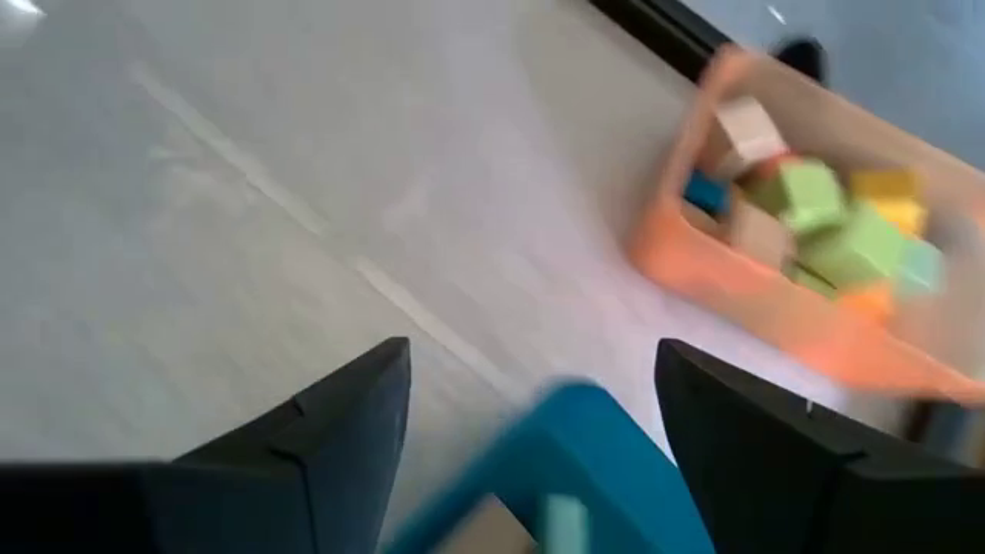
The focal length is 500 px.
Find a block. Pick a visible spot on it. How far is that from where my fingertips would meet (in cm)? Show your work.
Where the fingertips would meet: at (539, 359), depth ≈ 10.9 cm
Block: at (853, 254), depth ≈ 25.4 cm
Forward = object depth − fingertip depth = 25.4 − 10.9 = 14.5 cm
Right of the fingertips ≈ 17.5 cm
Down from the fingertips ≈ -2.9 cm
Distance = √(forward² + right² + down²) = √(14.5² + 17.5² + (-2.9)²) = 22.9 cm
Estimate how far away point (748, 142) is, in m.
0.26
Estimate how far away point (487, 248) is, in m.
0.28
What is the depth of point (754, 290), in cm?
24.1
